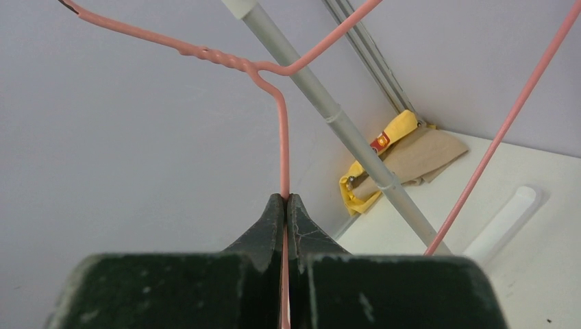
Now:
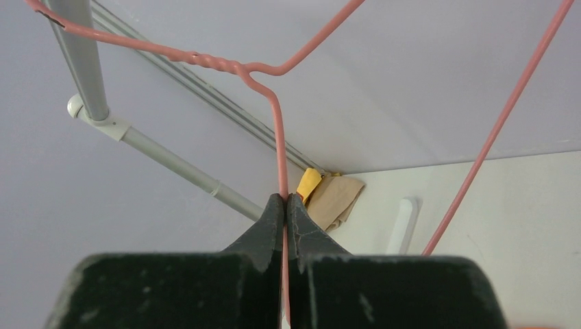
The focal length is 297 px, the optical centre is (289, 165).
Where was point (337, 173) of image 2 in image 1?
[433, 125]
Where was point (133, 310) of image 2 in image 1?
on the gripper
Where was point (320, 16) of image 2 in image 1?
out of view
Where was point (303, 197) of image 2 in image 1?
[389, 141]
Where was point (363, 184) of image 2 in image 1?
[466, 149]
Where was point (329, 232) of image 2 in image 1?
[405, 187]
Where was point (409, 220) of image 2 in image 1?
[524, 213]
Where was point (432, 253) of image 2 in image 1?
[544, 261]
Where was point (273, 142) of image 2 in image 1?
[376, 68]
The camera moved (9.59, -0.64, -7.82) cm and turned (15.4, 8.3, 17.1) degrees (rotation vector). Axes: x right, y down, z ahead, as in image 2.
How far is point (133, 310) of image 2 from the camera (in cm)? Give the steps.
Same point in image 1: it moves with the camera, so can't triangulate
Depth ≈ 3.1 cm
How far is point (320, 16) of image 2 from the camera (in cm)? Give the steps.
Same point in image 1: out of view, so can't triangulate
Depth ≈ 41.7 cm
